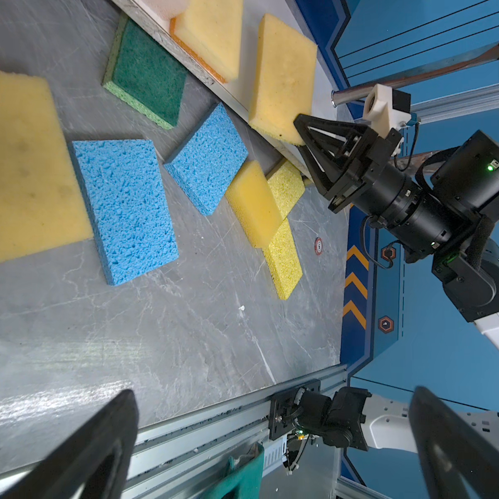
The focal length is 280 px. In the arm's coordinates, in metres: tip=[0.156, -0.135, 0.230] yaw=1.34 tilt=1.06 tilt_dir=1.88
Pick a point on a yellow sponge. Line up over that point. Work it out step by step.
Yellow sponge: at (250, 196)
Where the gripper would land: (25, 317)
Gap right in the picture ≈ 0.244 m
Gap up in the picture ≈ 0.116 m
Picture right, in the arm's axes = (cos(yaw), sin(yaw)) = (cos(1.34), sin(1.34)) = (0.229, 0.973)
Picture up, in the arm's axes = (-sin(yaw), cos(yaw)) = (-0.973, 0.229)
Move = gap right · picture right + gap up · picture up = 0.244 · (0.229, 0.973) + 0.116 · (-0.973, 0.229) = (-0.057, 0.264) m
New position = tip + move = (0.156, -0.135) + (-0.057, 0.264) = (0.099, 0.129) m
Distance to move = √((-0.057)² + 0.264²) = 0.270 m
Lined up already (within 0.02 m)? 0.270 ≥ 0.02, so no
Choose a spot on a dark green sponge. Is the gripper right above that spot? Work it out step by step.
Dark green sponge: at (144, 75)
Where the gripper would land: (25, 317)
Gap right in the picture ≈ 0.085 m
Gap up in the picture ≈ 0.206 m
Picture right, in the arm's axes = (cos(yaw), sin(yaw)) = (cos(1.34), sin(1.34)) = (0.229, 0.973)
Picture up, in the arm's axes = (-sin(yaw), cos(yaw)) = (-0.973, 0.229)
Move = gap right · picture right + gap up · picture up = 0.085 · (0.229, 0.973) + 0.206 · (-0.973, 0.229) = (-0.181, 0.130) m
New position = tip + move = (0.156, -0.135) + (-0.181, 0.130) = (-0.025, -0.005) m
Distance to move = √((-0.181)² + 0.130²) = 0.223 m
Lined up (within 0.02 m)? 0.223 ≥ 0.02, so no
